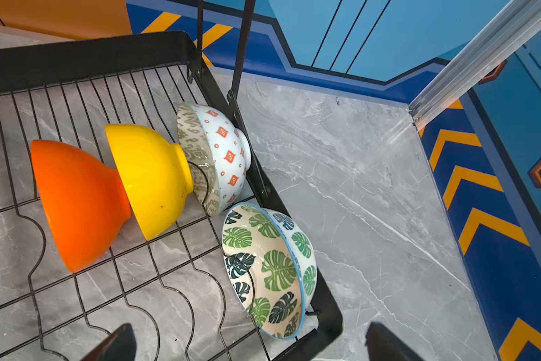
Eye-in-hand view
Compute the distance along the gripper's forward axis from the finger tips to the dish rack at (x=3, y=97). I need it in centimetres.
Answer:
26.9 cm
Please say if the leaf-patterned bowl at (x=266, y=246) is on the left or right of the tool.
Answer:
right
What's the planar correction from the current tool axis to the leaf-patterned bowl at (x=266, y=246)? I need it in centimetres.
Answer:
1.6 cm right; 7.5 cm down
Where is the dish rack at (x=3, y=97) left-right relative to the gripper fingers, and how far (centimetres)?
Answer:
33.2 cm left
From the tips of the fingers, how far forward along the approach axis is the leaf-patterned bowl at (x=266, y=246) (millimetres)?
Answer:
160 mm
